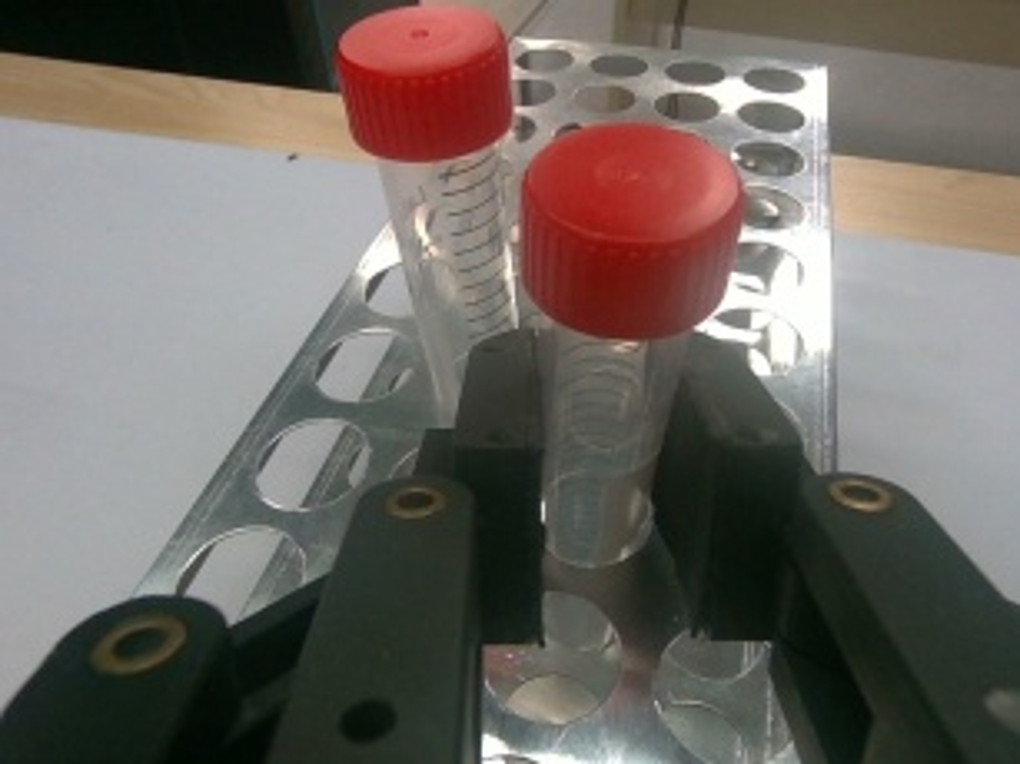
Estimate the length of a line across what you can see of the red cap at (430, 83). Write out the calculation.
True size ≈ 2.0 cm
Edge pixels: (342, 90), (508, 77)
Size in pixels = √((508 − 342)² + (90 − 77)²) = 167 px
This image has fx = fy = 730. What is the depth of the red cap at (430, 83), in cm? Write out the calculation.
Depth = focal length × true size / size in pixels = 730 × 2.0 / 167 = 8.7 cm
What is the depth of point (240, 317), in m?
0.26
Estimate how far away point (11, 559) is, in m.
0.19
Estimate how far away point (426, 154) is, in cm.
8.7
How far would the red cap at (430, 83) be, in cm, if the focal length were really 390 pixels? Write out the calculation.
Depth = focal length × true size / size in pixels = 390 × 2.0 / 167 = 4.7 cm
